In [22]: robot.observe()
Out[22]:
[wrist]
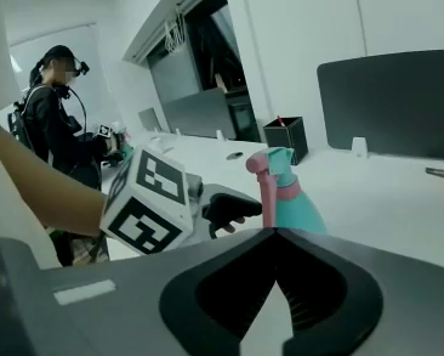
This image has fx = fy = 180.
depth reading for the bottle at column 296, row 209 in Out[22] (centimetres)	19
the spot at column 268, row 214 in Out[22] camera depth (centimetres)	16
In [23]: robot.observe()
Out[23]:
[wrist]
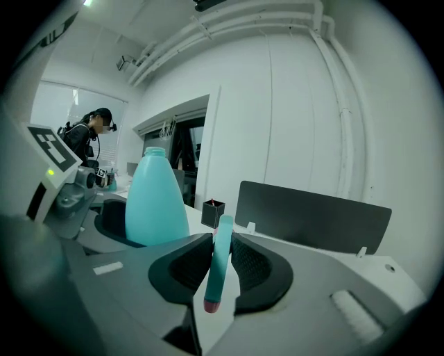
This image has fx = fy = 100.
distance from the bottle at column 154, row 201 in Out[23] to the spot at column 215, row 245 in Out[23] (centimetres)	8
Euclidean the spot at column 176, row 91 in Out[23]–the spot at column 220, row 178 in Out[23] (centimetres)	131
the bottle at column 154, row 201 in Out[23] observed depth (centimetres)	9
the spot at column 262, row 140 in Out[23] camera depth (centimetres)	68
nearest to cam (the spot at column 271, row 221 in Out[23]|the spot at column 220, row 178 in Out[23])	spot at column 271, row 221 in Out[23]
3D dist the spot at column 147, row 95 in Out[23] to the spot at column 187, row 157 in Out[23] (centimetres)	165
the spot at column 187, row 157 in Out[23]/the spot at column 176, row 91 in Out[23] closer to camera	spot at column 176, row 91 in Out[23]
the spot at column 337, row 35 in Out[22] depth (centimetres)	40
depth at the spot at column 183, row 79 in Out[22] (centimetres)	173
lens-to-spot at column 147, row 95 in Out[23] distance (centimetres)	150
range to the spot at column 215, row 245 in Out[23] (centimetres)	10
